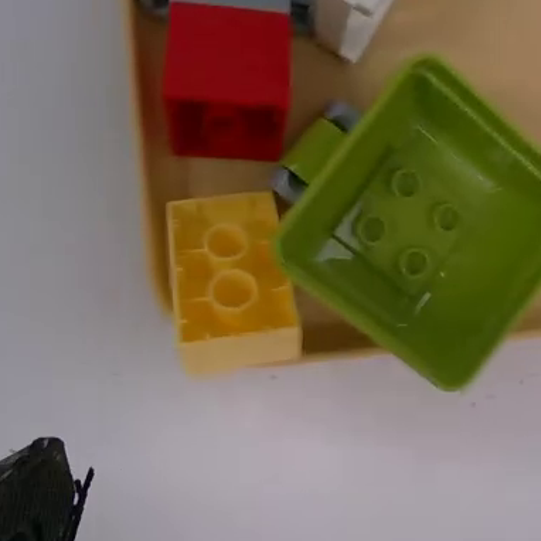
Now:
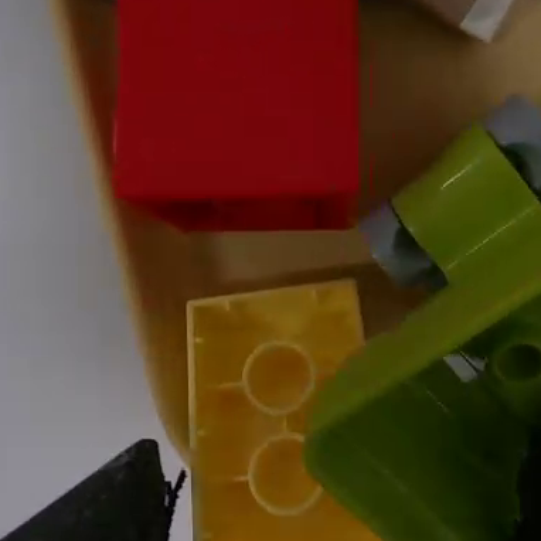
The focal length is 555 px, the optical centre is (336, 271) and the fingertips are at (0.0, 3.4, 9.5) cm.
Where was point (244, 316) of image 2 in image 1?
[203, 216]
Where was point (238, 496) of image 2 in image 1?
[204, 308]
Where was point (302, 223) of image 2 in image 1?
[245, 150]
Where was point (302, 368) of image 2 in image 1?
[240, 242]
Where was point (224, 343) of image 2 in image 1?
[195, 227]
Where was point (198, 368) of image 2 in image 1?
[176, 240]
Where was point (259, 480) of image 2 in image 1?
[216, 295]
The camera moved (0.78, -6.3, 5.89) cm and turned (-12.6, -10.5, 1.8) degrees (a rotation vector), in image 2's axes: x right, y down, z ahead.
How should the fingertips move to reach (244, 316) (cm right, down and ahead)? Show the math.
Same point in image 1: (203, 216)
Lens distortion: small
With the camera's turn undone = (203, 216) rotated by (12.6, 10.5, -1.8) degrees = (300, 94)
Shift in y = 94 − 316 = -222 px
Pixels from centre = 94 − 271 = -177 px
Depth = (focal length × move down − pixels from centre × move ahead) / shift = (555 × (-6.3) − (-177) × 5.89) / (-222) = (-3496.5 − (-1042.53)) / (-222) = -2453.97 / (-222) = 11.1 cm
Right of the camera = (x − centre x) × depth / focal length = (244 − 336) × 11.1 / 555 = -1.8 cm
Down from the camera = (y − centre y) × depth / focal length = (316 − 271) × 11.1 / 555 = 0.9 cm
From the fingertips = (right, down, depth) − fingertips = (-1.8, 0.9, 11.1) − (0.0, 3.4, 9.5) = (-1.8, -2.5, 1.6) cm
Between the fingers? no
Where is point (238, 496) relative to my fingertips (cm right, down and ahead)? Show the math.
Same point in image 1: (204, 308)
Lens distortion: small
With the camera's turn undone = (204, 308) rotated by (12.6, 10.5, -1.8) degrees = (307, 188)
Shift in y = 188 − 496 = -308 px
Pixels from centre = 188 − 271 = -83 px
Depth = (focal length × move down − pixels from centre × move ahead) / shift = (555 × (-6.3) − (-83) × 5.89) / (-308) = (-3496.5 − (-488.87)) / (-308) = -3007.63 / (-308) = 9.8 cm
Right of the camera = (x − centre x) × depth / focal length = (238 − 336) × 9.8 / 555 = -1.7 cm
Down from the camera = (y − centre y) × depth / focal length = (496 − 271) × 9.8 / 555 = 4.0 cm
From the fingertips = (right, down, depth) − fingertips = (-1.7, 4.0, 9.8) − (0.0, 3.4, 9.5) = (-1.7, 0.6, 0.3) cm
Between the fingers? yes
